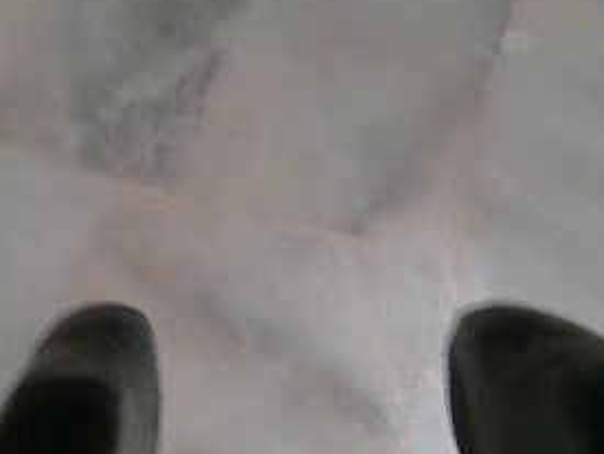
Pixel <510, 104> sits 711 mm from the camera.
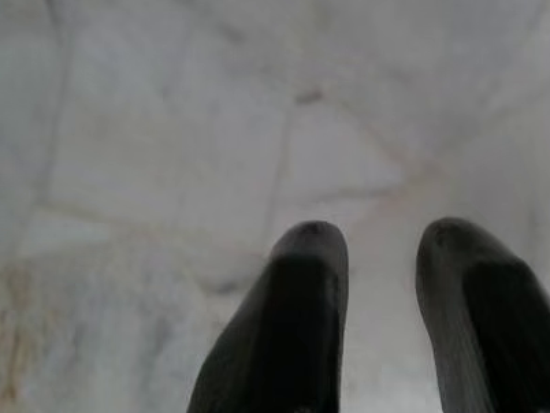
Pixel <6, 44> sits 904 mm from the camera.
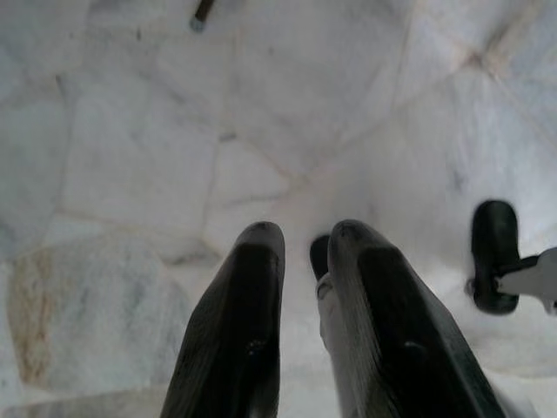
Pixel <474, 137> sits 633 mm from the camera.
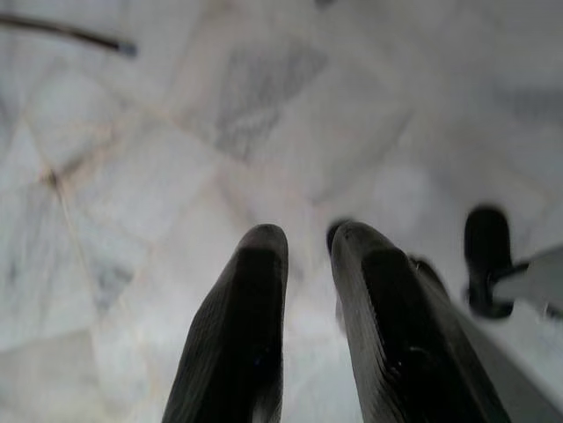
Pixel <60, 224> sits 749 mm from the camera.
